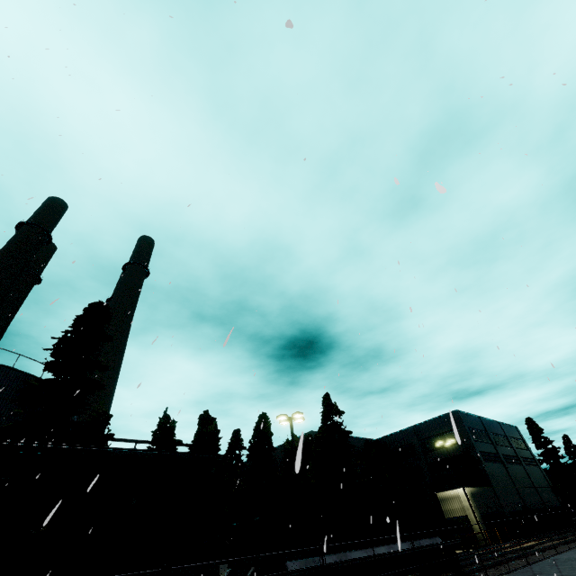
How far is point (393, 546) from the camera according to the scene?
13.2 m

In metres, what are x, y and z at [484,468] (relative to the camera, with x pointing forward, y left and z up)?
(39.28, -26.82, -24.61)

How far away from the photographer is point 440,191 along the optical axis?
1336 millimetres

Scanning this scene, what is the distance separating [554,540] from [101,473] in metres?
39.0

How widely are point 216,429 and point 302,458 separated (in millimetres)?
11703

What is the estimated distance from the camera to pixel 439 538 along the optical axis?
15172mm

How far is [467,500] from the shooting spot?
31938mm

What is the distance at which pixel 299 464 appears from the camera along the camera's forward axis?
1688mm

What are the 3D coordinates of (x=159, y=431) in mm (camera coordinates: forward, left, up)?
(39281, 17492, -19579)

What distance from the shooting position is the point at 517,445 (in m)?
52.3

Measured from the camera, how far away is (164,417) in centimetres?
4128

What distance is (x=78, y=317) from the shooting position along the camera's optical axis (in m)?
20.6

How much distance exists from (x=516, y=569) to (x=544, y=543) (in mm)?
14838

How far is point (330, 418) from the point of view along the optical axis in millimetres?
30969

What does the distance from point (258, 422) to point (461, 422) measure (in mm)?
30549

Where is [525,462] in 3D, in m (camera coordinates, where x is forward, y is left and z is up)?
(49.75, -40.97, -30.08)

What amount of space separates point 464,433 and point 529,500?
45.0 ft

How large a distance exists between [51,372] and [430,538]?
24128 mm
